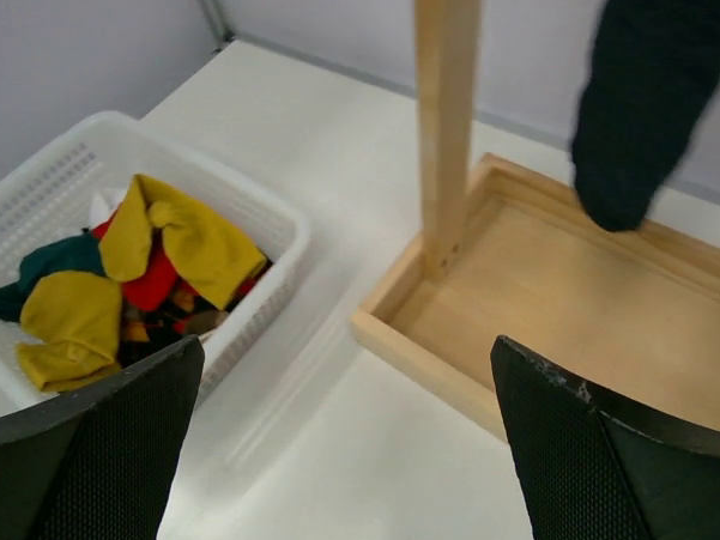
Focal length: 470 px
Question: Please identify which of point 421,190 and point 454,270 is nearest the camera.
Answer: point 421,190

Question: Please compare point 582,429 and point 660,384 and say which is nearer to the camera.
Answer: point 582,429

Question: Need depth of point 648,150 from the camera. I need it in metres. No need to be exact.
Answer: 0.24

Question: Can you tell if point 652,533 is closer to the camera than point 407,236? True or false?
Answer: True.

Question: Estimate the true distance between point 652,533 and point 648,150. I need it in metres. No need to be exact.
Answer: 0.22

